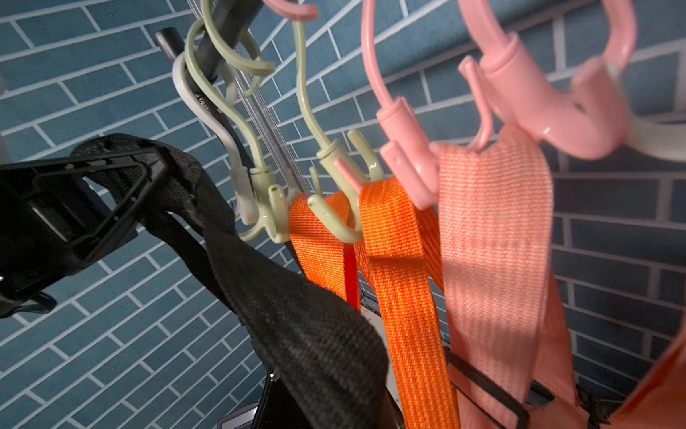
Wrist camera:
The distance from the camera to point (x=513, y=180) comes out to 0.08 m.
The distance between the lens and point (x=174, y=400) is 0.59 m.
In the depth comparison of point (x=176, y=403) and point (x=213, y=91), the closer one is point (x=213, y=91).
The camera is separated from point (x=273, y=128) by 0.62 m.
